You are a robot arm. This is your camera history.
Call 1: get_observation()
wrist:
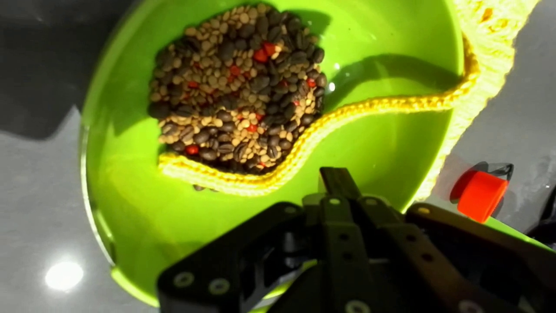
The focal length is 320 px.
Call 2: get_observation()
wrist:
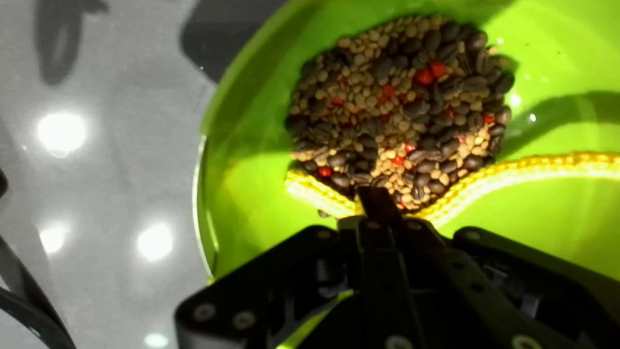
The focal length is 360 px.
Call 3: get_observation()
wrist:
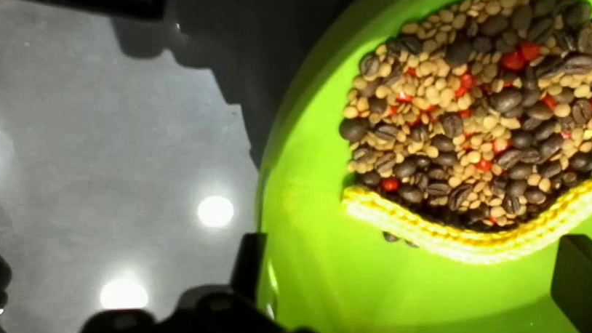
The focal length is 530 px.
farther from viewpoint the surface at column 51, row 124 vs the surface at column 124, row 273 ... The surface at column 124, row 273.
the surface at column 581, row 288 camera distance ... 6 inches.
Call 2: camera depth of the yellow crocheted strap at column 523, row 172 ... 7 inches.
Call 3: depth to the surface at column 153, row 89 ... 9 inches.
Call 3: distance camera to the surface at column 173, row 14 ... 8 inches.
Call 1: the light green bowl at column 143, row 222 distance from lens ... 7 inches.
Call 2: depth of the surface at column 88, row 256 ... 10 inches.
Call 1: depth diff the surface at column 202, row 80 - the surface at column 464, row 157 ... -8 inches.
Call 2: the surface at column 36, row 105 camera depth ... 7 inches.
